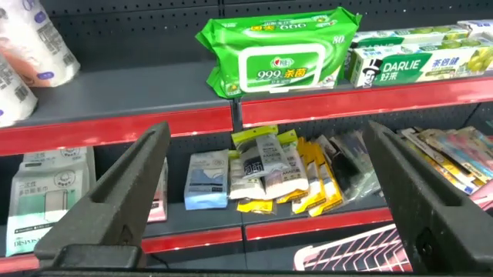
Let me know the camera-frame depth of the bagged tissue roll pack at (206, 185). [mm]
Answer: roughly 760 millimetres
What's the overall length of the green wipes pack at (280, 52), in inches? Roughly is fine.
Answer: roughly 7 inches
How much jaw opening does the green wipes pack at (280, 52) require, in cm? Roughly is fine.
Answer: roughly 11 centimetres
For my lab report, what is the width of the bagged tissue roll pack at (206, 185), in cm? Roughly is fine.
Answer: roughly 12 centimetres
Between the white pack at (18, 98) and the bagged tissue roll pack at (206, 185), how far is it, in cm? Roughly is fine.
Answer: roughly 49 centimetres
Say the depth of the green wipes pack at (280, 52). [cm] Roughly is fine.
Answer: roughly 34 centimetres
